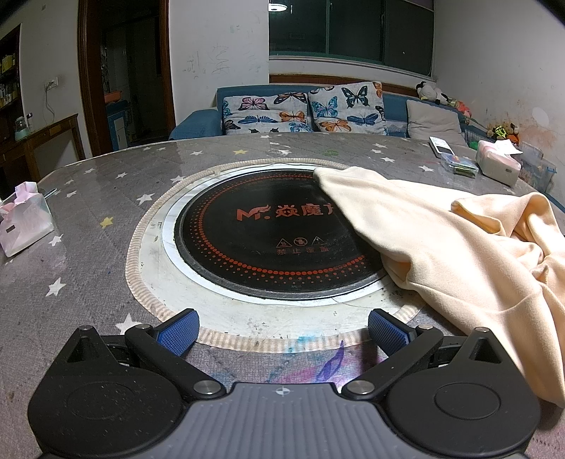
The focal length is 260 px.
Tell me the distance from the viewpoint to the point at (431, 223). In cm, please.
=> roughly 21.8 centimetres
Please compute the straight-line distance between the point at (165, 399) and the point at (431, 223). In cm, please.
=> roughly 24.4 centimetres
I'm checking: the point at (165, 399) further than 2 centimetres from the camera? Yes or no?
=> yes
